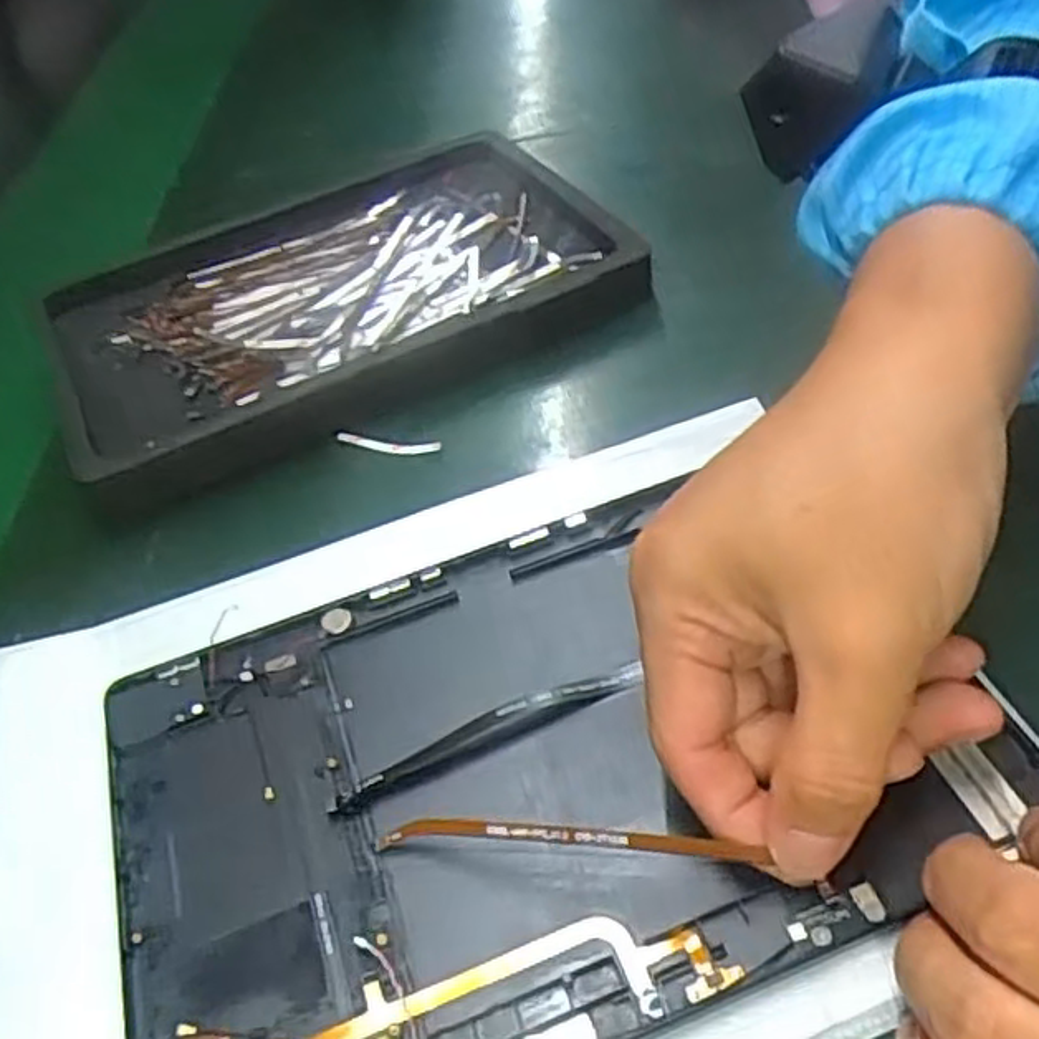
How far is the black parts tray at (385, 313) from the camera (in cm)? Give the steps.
Endpoints: (69, 460), (644, 240)
True size ≈ 27.2 cm
Apparent size = √((644 - 69)² + (460 - 240)²) = 616 px
Focal length ≈ 970 px
Depth = focal length × true size / apparent size = 970 × 27.2 / 616 = 42.8 cm
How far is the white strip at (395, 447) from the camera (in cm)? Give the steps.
Endpoints: (335, 440), (440, 451)
True size ≈ 4.1 cm
Apparent size = √((440 - 335)² + (451 - 440)²) = 106 px
Depth = focal length × true size / apparent size = 970 × 4.1 / 106 = 37.5 cm
